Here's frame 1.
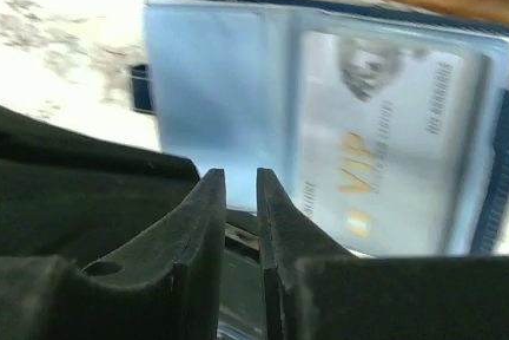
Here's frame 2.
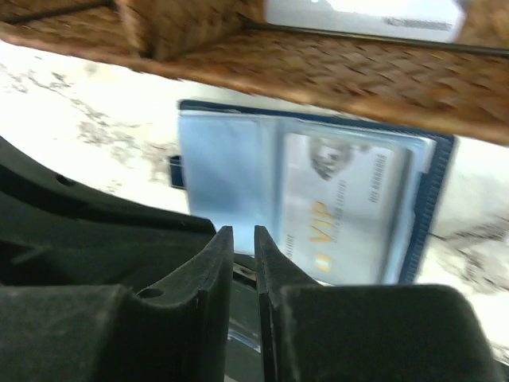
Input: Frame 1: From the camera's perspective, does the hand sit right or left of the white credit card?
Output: left
